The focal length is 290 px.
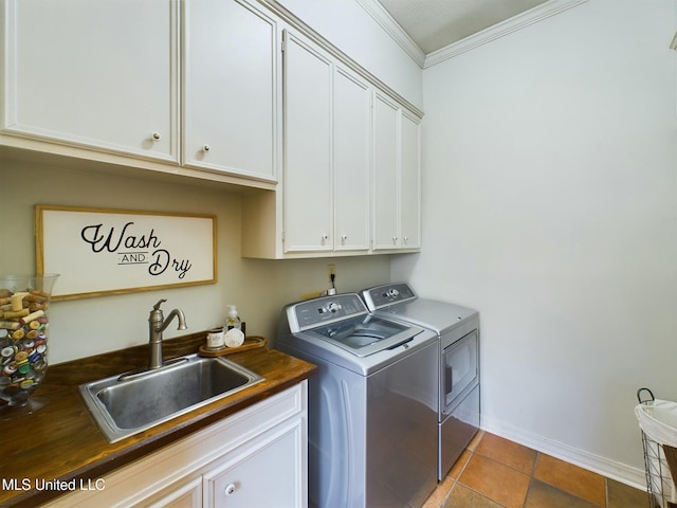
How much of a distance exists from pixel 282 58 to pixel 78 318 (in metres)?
1.35

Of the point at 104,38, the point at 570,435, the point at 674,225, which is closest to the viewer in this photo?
the point at 104,38

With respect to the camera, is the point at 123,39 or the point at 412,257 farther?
the point at 412,257

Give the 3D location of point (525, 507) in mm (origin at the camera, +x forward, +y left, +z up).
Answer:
(1496, -972, -1318)

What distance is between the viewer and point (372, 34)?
71.5 inches

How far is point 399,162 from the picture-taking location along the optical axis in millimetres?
2086

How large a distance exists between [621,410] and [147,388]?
2475 mm

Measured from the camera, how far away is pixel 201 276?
1.36 m

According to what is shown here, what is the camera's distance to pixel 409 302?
2.28 m

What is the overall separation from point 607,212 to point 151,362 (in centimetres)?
248

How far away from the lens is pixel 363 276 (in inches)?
91.9

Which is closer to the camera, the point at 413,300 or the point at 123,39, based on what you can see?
the point at 123,39

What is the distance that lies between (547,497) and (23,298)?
2.46 meters

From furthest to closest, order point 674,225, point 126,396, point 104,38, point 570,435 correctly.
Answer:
point 570,435 > point 674,225 > point 126,396 > point 104,38

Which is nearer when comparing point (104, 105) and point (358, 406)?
point (104, 105)

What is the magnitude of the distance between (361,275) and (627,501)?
193 cm

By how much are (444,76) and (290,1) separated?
1470mm

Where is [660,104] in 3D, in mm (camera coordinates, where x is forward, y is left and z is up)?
(1548, -1734, 806)

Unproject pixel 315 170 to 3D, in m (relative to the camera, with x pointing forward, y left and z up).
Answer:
(1.46, 0.12, 0.42)

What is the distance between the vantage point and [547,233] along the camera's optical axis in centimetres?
188

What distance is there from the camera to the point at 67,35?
30.8 inches

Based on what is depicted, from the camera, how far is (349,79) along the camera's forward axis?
166 cm

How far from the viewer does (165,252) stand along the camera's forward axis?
1247 mm
